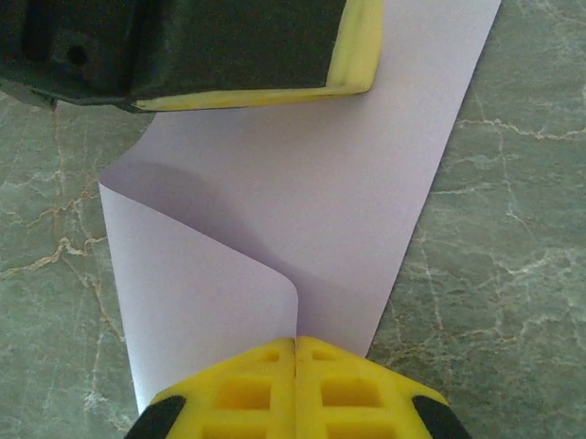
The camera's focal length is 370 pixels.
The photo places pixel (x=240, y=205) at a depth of 11.0 cm.
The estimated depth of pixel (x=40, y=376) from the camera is 12.2 cm.
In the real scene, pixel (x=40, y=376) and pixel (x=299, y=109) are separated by 12.1 cm, point to point.
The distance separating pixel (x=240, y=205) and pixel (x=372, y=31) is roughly 5.8 cm.
